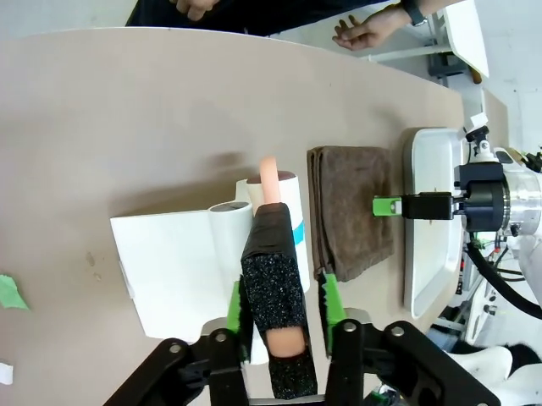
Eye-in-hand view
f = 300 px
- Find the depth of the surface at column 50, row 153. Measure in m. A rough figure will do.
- roughly 0.16 metres
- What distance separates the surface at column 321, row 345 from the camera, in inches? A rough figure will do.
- roughly 15 inches
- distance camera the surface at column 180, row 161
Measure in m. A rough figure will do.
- roughly 0.23 metres
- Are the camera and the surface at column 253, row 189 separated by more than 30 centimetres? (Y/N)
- N
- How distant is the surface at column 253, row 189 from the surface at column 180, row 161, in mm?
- roughly 63 millimetres
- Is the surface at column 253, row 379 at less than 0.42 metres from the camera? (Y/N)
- Y
